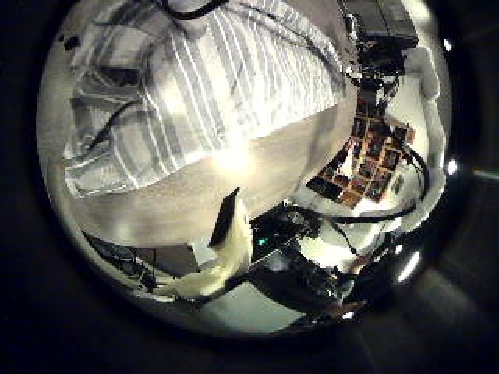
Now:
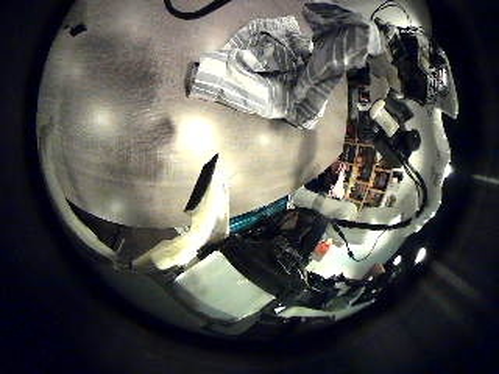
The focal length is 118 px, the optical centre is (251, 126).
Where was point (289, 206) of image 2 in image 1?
[286, 202]
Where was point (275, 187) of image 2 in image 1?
[256, 207]
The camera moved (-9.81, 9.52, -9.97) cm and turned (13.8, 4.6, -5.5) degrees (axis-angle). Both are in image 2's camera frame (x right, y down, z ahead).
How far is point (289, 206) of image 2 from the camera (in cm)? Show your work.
In image 1: (286, 202)
Lens distortion: too large to triangulate
Estimated depth ≈ 51.3 cm
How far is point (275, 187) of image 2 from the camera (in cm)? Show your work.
In image 1: (256, 207)
Lens distortion: too large to triangulate
Estimated depth ≈ 31.4 cm
